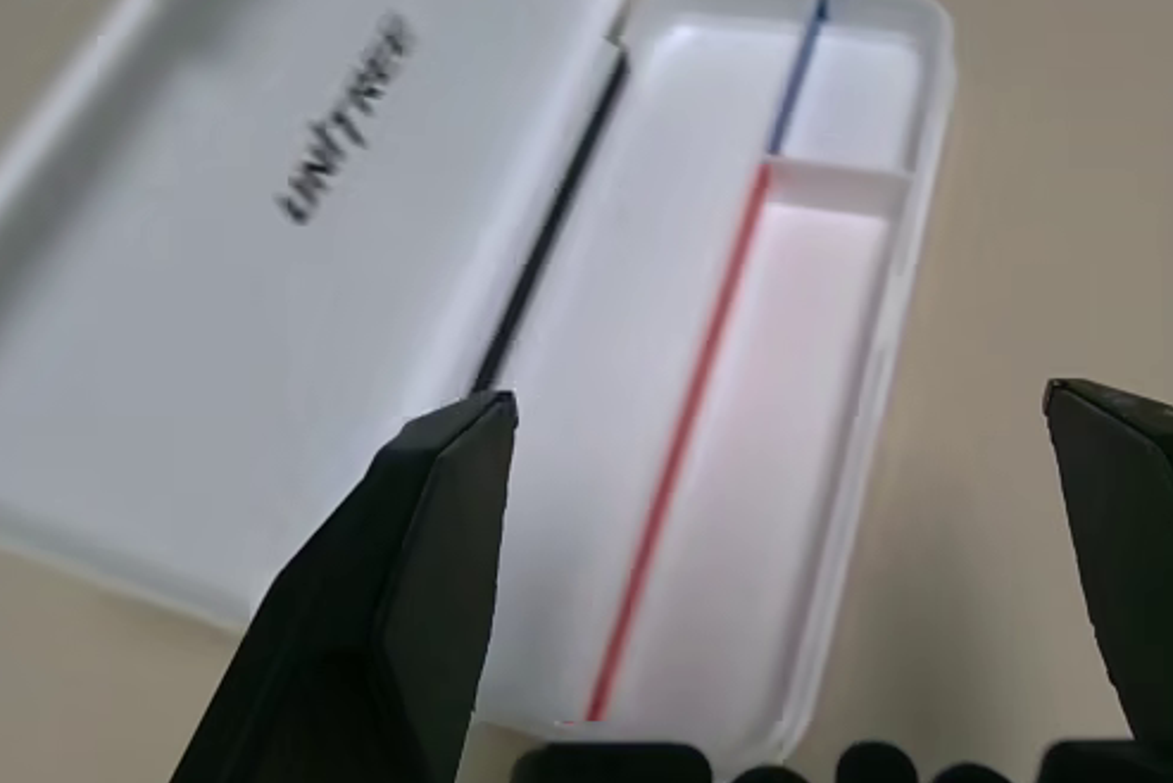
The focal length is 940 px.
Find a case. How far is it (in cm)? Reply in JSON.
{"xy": [377, 163], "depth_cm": 19.7}
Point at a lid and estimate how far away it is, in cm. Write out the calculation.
Location: (239, 253)
Endpoints: (86, 49), (484, 350)
Apparent span = √((484 - 86)² + (350 - 49)²) = 499 px
Physical span ≈ 9.1 cm
Depth = focal length · physical span / apparent span = 940 · 9.1 / 499 = 17.1 cm
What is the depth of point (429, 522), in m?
0.093
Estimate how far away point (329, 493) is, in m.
0.184
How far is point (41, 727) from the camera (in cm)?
18.5
